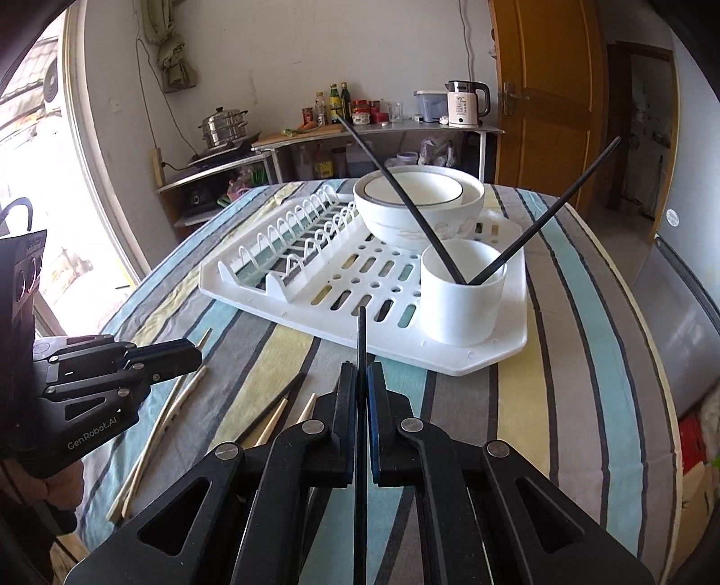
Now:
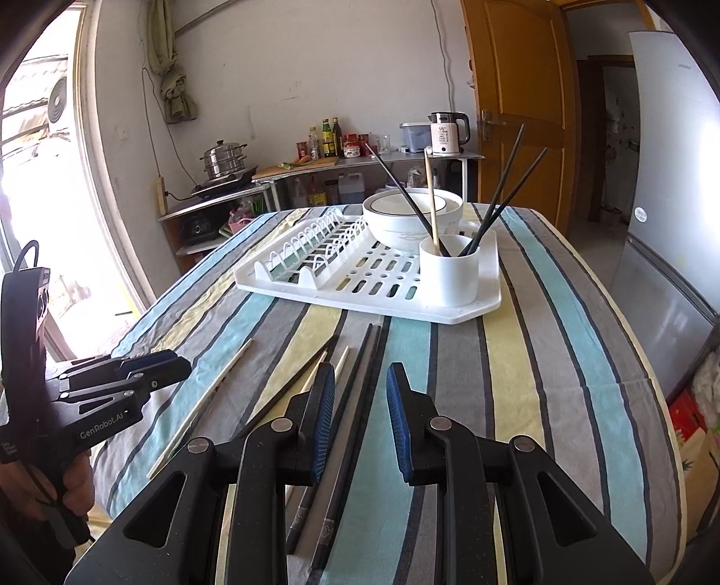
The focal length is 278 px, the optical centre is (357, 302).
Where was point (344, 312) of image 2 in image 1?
[317, 340]
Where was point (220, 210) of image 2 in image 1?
[219, 179]
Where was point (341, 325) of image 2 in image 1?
[310, 359]
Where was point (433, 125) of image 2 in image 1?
[450, 94]
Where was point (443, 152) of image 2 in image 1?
[460, 123]
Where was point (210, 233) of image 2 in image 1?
[209, 203]
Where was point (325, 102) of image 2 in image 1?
[333, 67]
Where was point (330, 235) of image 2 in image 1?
[317, 219]
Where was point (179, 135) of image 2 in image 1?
[177, 103]
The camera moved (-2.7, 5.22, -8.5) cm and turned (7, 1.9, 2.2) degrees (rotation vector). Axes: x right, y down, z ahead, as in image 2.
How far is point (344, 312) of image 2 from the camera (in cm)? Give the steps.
In image 1: (317, 340)
Lens distortion: small
Corrected for the turn = (317, 340) rotated by (-7, -1.9, -2.2) degrees = (309, 377)
Shift in y = 377 - 312 = 65 px
Pixels from centre = 377 - 302 = 75 px
Depth = (focal length · move down - pixels from centre · move ahead) / shift = (278 · 5.22 - 75 · (-8.5)) / 65 = (1451.16 - (-637.5)) / 65 = 2088.66 / 65 = 32.1 cm
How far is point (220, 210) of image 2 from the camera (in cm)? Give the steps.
In image 1: (219, 179)
Lens distortion: too large to triangulate
Depth by eye ≈ 145.1 cm
